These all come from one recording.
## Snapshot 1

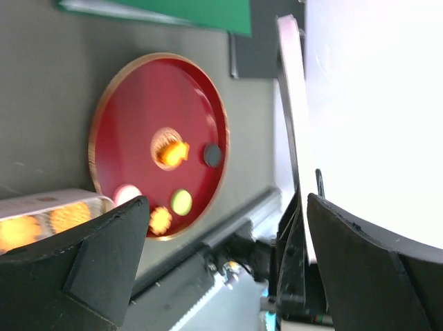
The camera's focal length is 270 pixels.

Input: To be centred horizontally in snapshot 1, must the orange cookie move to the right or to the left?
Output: right
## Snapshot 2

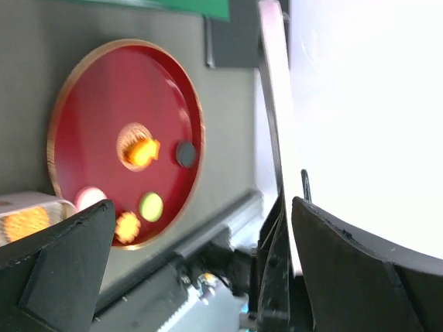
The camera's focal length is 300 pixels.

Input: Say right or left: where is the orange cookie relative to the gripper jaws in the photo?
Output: left
